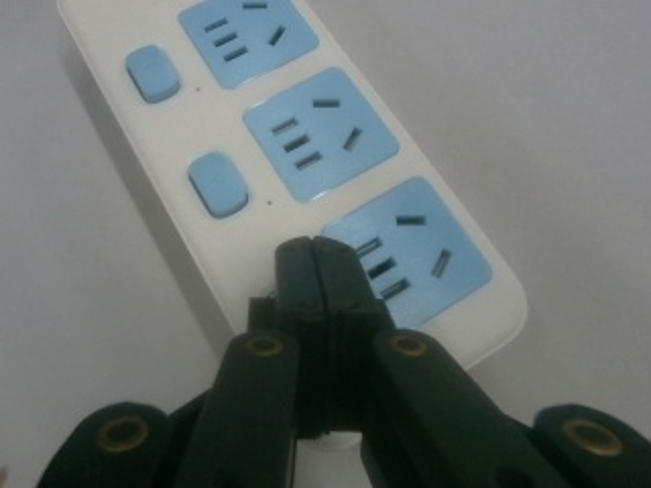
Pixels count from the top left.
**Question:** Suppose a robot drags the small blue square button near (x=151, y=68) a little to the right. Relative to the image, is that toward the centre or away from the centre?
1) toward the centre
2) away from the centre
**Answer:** 1

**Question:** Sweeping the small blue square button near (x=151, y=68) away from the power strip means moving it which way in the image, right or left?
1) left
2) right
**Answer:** 1

